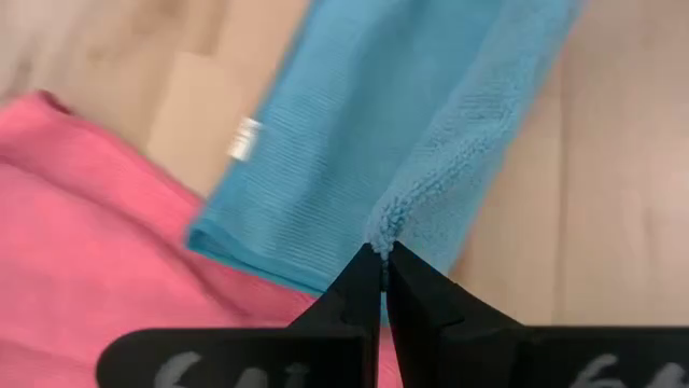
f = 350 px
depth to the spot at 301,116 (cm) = 15.8
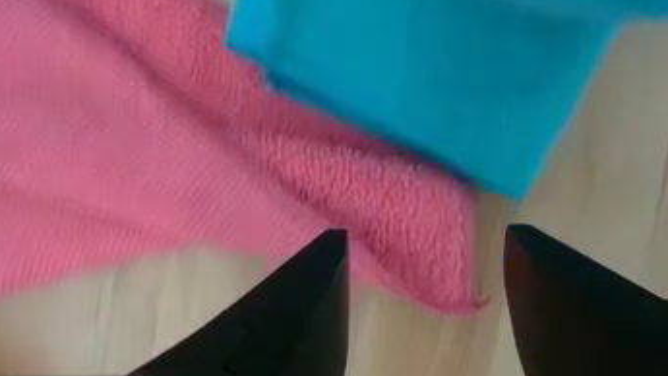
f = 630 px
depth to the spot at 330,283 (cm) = 8.3
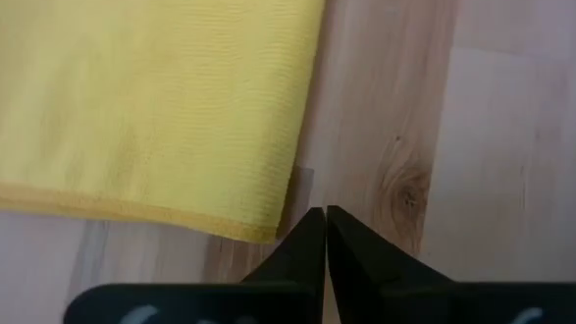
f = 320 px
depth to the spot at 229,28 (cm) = 13.0
